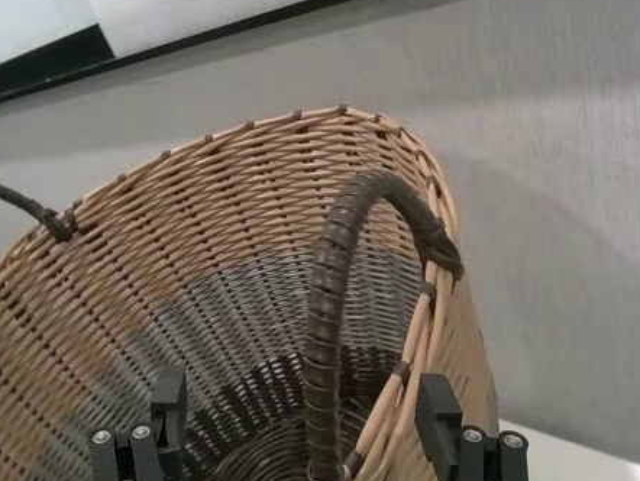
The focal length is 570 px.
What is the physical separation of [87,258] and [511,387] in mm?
511

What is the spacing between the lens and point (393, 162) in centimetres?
43.0

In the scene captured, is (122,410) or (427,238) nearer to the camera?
(427,238)

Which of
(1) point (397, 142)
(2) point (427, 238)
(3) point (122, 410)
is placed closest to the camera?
(2) point (427, 238)

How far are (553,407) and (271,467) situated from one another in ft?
1.106

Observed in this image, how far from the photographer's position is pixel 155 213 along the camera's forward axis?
48.8 cm

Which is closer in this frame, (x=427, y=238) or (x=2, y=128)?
(x=427, y=238)

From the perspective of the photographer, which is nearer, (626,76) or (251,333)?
(626,76)

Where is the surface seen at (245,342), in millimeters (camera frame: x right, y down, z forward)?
(-75, 102, 570)

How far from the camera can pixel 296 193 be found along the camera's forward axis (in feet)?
1.651

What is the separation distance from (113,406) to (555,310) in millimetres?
443

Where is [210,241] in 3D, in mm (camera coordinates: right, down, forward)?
(-100, 1, 517)

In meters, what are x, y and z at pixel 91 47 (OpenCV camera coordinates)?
(-0.299, -0.254, 0.721)

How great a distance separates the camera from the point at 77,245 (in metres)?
0.456

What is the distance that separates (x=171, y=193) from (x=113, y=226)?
0.057 m

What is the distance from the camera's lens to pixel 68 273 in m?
0.455

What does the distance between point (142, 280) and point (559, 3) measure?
39.7 cm

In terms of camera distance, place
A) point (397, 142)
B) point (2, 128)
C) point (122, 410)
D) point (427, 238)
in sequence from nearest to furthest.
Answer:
point (427, 238)
point (397, 142)
point (122, 410)
point (2, 128)

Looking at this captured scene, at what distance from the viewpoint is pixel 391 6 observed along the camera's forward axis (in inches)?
19.44

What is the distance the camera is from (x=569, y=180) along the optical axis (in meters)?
0.512

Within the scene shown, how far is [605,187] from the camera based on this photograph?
500 mm

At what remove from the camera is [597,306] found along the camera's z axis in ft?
1.888

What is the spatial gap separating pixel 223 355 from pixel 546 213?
334mm
